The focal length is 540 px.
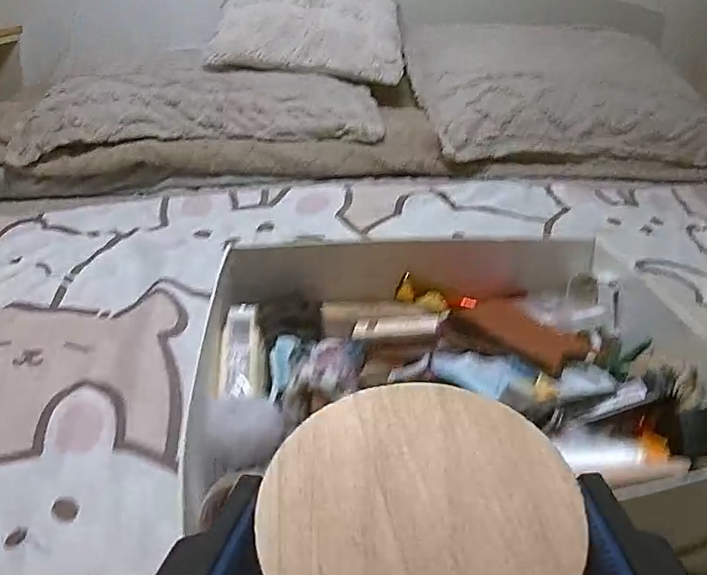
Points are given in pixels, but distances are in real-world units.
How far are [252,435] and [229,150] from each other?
2.265ft

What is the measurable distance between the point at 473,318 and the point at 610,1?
53.37 inches

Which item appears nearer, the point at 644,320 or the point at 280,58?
the point at 644,320

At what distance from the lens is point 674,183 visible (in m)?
0.94

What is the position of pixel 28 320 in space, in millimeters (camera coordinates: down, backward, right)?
(26, -511, -357)

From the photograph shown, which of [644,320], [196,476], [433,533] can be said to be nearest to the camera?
[433,533]

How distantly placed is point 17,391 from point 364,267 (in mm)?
331

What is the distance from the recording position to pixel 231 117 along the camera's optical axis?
870 mm

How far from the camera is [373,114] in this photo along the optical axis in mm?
938

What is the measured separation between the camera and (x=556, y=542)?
0.09 metres

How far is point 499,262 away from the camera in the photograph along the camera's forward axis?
1.394 ft

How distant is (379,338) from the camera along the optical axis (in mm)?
345

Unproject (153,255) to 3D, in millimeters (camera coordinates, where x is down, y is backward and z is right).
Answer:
(-44, -642, -251)

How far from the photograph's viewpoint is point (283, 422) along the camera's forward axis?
26.2 centimetres

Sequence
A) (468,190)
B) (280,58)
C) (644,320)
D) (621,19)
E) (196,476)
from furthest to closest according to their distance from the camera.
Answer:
(621,19) > (280,58) > (468,190) > (644,320) > (196,476)

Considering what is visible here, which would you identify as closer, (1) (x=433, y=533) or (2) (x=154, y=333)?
(1) (x=433, y=533)

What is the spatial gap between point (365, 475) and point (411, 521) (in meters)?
0.01

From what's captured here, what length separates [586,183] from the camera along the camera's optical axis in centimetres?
88.7

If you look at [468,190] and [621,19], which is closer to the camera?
[468,190]

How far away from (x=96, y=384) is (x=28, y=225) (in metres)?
0.42

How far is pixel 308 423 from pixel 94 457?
319mm

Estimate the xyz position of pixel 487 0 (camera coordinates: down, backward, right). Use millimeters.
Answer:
(-738, -1201, 315)

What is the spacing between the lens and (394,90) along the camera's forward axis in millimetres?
1068
